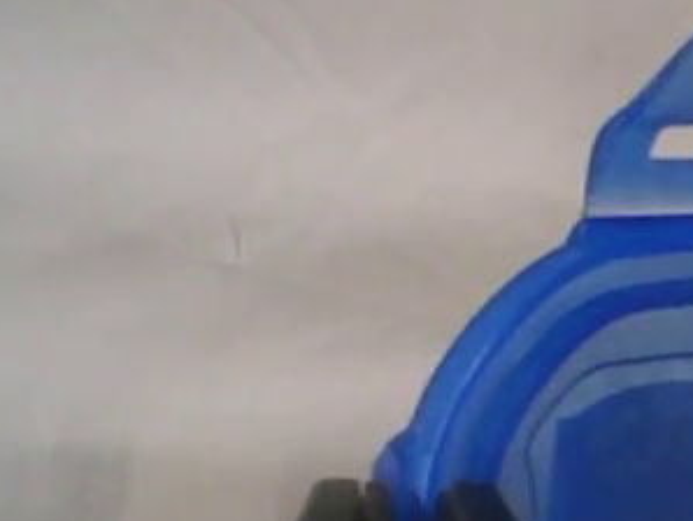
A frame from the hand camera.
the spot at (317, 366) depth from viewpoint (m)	0.54
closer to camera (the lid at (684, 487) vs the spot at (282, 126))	lid at (684, 487)
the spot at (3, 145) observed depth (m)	0.51
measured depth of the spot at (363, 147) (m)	0.52
